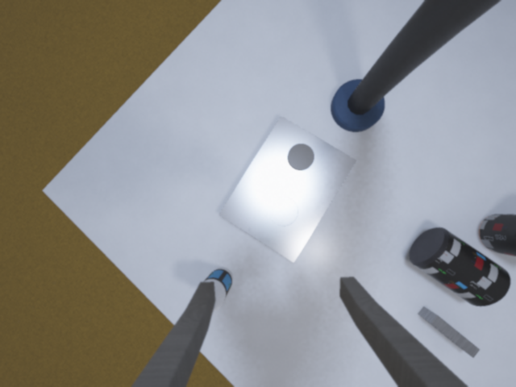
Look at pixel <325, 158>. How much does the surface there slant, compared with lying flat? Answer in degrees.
0°

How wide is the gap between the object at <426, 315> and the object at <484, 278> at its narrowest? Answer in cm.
4 cm

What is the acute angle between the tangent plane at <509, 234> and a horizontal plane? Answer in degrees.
90°

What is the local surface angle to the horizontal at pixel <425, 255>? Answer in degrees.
89°

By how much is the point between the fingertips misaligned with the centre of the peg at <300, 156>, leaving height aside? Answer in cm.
14 cm

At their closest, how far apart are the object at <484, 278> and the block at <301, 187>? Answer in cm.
16 cm

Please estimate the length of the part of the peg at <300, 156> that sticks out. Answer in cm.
1 cm

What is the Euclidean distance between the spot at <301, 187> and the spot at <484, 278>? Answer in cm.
29 cm

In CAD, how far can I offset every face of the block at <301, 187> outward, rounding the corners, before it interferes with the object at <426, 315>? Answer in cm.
23 cm

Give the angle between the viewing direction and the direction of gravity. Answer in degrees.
4°

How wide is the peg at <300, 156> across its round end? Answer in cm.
5 cm

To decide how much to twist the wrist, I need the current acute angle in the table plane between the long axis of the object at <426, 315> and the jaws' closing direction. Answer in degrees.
41°

